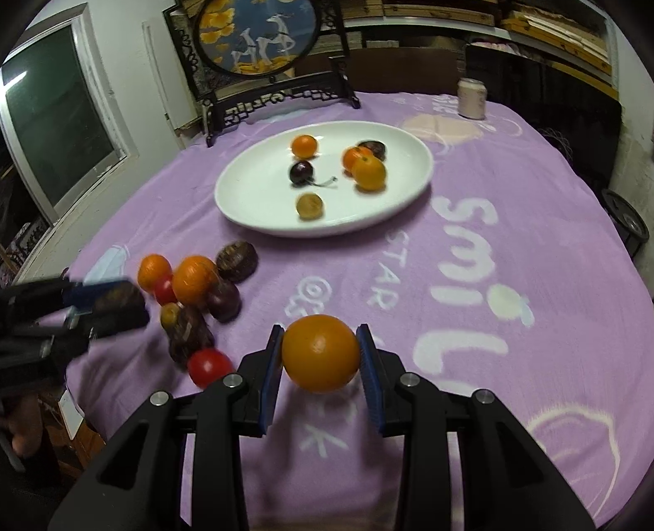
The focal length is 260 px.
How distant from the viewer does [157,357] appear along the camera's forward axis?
0.555ft

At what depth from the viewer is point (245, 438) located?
12.5cm

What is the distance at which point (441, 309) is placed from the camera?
0.166m

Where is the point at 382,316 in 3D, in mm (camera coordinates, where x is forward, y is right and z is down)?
(172, 38, 35)

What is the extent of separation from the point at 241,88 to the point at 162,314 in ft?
4.849

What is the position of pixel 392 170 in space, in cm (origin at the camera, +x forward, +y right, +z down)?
(28.3, 7.8, -11.4)

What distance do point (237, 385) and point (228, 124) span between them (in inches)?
27.01

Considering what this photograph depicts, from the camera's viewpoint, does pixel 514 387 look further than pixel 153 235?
No

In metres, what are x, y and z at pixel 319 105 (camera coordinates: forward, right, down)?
(0.579, -0.019, -0.424)

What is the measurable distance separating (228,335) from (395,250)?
0.151m

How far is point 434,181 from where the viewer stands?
0.269 meters

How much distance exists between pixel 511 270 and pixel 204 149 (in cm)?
64.4

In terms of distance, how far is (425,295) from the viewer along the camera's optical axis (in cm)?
17.6

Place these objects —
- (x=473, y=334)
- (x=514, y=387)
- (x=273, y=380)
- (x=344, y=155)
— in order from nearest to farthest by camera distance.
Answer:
(x=273, y=380) → (x=514, y=387) → (x=473, y=334) → (x=344, y=155)

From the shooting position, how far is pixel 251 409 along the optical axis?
68mm

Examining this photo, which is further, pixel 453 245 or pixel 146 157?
pixel 146 157

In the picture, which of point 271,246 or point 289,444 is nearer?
point 289,444

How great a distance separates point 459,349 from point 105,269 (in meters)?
0.414

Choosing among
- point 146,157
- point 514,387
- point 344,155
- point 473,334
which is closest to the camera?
point 514,387

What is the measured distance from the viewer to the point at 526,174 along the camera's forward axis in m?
0.252

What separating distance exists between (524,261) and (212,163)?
0.499 metres

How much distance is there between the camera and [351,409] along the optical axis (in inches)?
5.21

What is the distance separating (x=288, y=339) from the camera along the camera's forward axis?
106 mm
